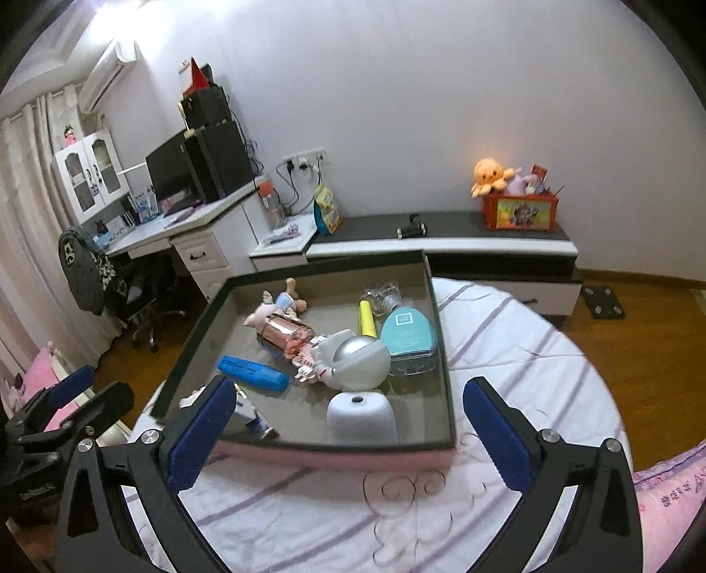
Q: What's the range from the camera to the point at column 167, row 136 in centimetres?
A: about 127.0 centimeters
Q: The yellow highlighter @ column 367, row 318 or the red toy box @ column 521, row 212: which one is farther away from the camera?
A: the red toy box
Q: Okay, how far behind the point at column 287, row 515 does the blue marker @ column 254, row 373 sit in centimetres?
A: about 10.5 centimeters
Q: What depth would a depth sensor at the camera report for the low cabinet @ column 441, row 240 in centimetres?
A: about 100.6 centimeters
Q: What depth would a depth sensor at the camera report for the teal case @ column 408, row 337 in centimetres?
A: about 23.8 centimeters
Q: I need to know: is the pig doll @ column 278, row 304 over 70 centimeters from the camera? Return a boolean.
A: false
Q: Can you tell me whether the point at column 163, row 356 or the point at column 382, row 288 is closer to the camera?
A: the point at column 382, row 288
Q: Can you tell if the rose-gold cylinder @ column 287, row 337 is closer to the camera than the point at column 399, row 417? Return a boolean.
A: false
